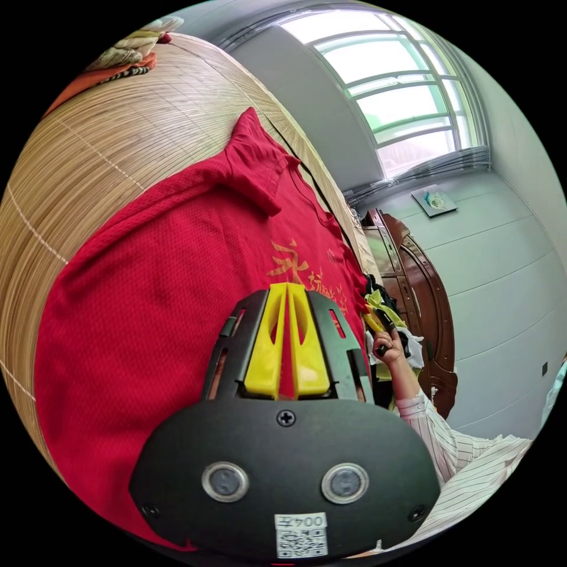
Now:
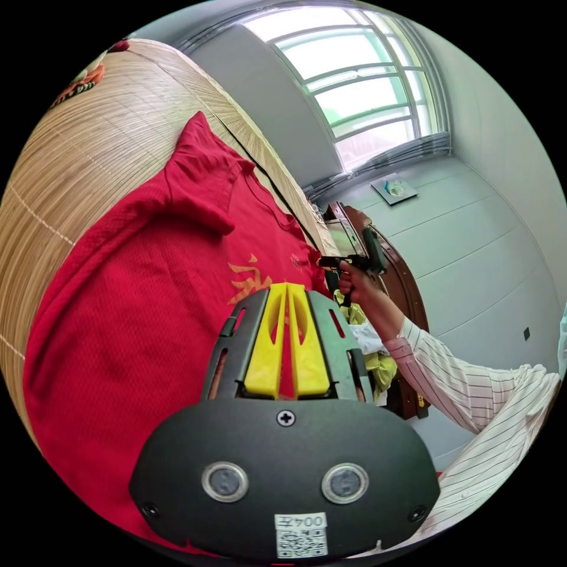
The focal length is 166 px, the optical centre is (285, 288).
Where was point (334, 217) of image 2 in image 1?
[372, 224]
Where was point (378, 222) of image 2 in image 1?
[416, 233]
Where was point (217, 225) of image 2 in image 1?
[266, 206]
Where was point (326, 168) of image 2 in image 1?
[368, 173]
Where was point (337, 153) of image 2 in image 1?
[379, 160]
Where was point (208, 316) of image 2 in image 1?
[250, 278]
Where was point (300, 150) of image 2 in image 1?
[343, 153]
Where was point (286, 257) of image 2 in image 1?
[323, 250]
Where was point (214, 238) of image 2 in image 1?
[262, 217]
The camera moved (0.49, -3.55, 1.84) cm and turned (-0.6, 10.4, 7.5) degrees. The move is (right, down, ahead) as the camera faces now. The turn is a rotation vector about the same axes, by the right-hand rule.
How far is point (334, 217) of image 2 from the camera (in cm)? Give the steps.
Match in image 1: (372, 224)
Lens distortion: too large to triangulate
Depth ≈ 218.5 cm
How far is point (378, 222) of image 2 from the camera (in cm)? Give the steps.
Match in image 1: (416, 233)
Lens distortion: too large to triangulate
Depth ≈ 204.8 cm
